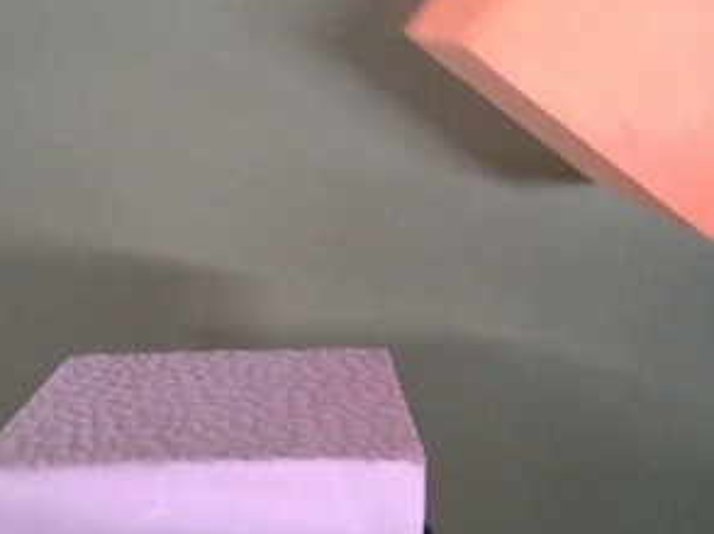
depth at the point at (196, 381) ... 6.1 in
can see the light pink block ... yes
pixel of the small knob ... not in view
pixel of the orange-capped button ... no orange-capped button visible
